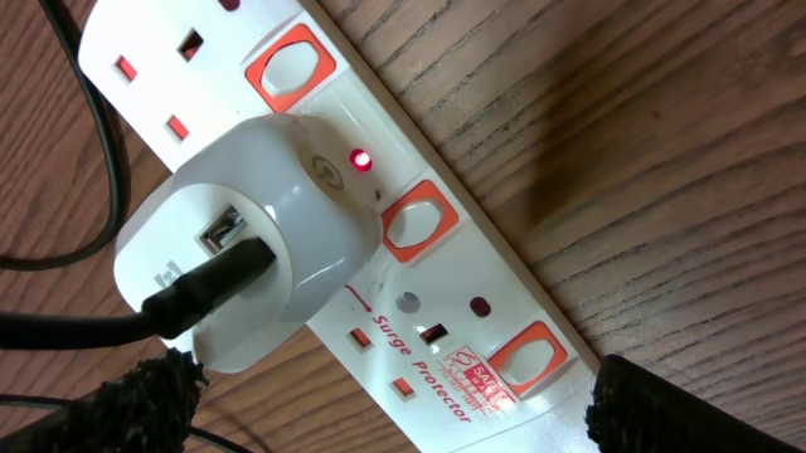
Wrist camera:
Say the depth of the red light. Give it in centimetres. Number only.
11.4
Left/right offset of the red light with respect to the end effector in centimetres?
left 1.1
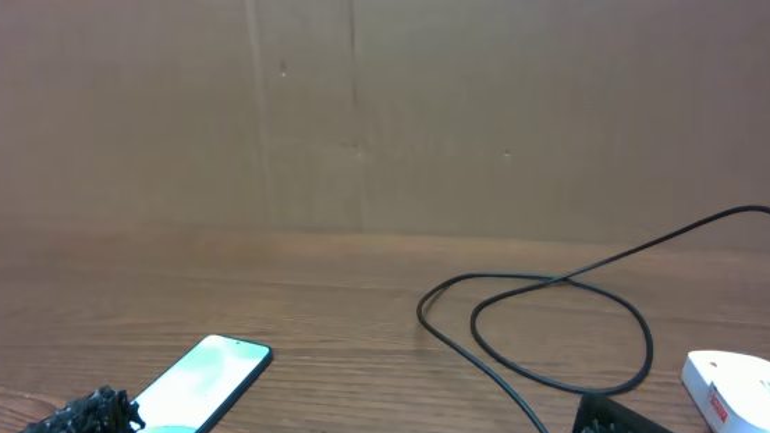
Say the depth of the white adapter. Give it in centimetres. Number only.
26.9
Left/right offset of the white adapter with respect to the end effector in centimetres?
right 23.4
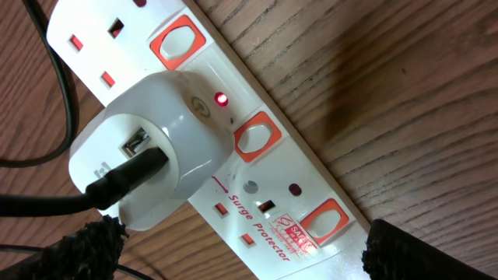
Say the depth of the white adapter at (159, 116). Give it in centimetres. Number only.
8.7
Left/right offset of the white adapter at (159, 116) with respect to the end effector in centimetres?
left 3.0
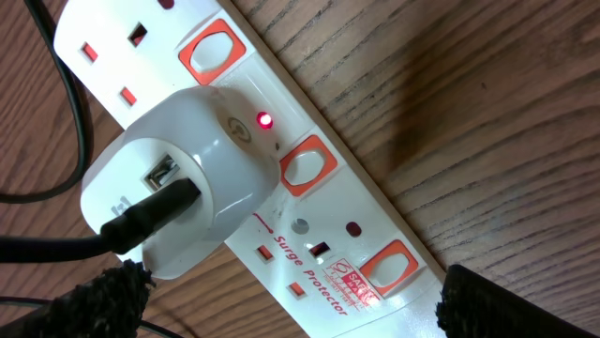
Say the depth of the white adapter at (192, 141). Give it in centimetres. Number only.
8.7
Left/right offset of the small red light with respect to the end effector in centimetres?
left 1.3
